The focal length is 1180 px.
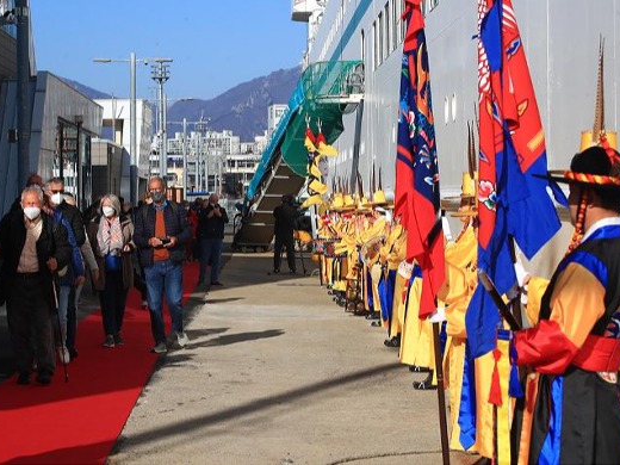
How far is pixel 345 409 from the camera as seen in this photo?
10.1 metres

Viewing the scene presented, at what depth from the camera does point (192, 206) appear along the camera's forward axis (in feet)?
121

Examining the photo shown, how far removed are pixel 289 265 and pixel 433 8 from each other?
1109cm

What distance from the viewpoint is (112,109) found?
75.4 metres

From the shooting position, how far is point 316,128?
32692 mm

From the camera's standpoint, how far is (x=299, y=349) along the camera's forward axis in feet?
46.1

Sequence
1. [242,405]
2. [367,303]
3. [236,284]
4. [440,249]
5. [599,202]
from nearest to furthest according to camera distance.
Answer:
[599,202], [440,249], [242,405], [367,303], [236,284]

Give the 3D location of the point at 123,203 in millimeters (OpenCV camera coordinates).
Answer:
(-2914, -456, 18421)

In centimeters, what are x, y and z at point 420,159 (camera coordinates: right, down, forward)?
(75, -50, 802)

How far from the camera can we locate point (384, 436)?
8.99m

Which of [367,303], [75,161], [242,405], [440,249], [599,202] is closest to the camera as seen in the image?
[599,202]

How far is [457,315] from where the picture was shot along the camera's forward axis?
8333 millimetres

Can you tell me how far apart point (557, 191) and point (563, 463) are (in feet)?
5.36

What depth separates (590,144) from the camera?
21.2ft

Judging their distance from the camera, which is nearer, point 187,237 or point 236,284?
point 187,237

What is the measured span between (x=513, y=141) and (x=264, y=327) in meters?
10.5

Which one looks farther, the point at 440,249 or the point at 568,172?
the point at 440,249

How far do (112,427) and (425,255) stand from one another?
9.69 feet

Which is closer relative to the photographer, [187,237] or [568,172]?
[568,172]

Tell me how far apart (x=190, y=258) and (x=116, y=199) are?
66.8ft

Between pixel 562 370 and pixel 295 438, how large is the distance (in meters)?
4.11

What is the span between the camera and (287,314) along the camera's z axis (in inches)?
729

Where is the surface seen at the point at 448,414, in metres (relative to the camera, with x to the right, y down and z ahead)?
(1.18, 1.54, 10.04)
